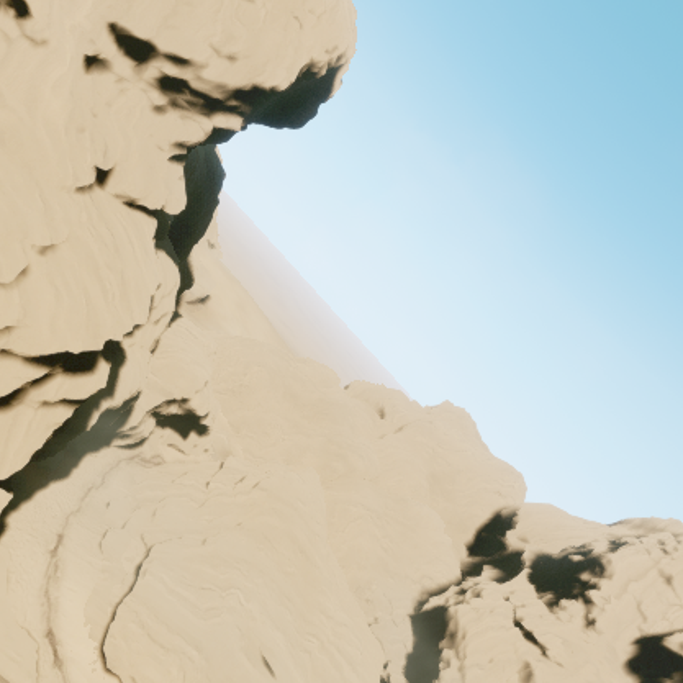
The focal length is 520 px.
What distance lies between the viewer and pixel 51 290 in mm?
26826

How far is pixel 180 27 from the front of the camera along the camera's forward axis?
29184 mm

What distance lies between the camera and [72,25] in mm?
27044

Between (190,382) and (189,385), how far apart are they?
364 mm

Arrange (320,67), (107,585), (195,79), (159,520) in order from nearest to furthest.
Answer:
(195,79), (320,67), (107,585), (159,520)

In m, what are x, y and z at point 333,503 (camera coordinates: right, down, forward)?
(-1.26, 22.36, 75.94)

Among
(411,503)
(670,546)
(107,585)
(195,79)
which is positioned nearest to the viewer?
(195,79)

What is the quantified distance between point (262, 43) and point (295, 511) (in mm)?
38917

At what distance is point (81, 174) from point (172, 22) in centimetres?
1042

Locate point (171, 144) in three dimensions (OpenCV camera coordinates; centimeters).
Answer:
(-1139, -1320, 3368)

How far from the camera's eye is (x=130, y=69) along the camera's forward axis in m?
29.8

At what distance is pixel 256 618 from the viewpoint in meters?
40.8

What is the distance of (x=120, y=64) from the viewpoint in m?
29.4

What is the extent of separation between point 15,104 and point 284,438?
202ft

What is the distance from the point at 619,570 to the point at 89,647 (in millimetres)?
50876

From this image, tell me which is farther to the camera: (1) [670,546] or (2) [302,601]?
(1) [670,546]

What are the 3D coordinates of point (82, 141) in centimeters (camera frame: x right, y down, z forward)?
(-1501, -1165, 2911)

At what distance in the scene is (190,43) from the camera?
29.6 meters

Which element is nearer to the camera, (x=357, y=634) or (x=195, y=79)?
(x=195, y=79)

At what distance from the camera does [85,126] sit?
2918 cm

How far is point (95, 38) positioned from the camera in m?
27.6

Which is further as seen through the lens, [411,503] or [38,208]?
[411,503]

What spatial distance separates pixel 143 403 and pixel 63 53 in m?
33.2
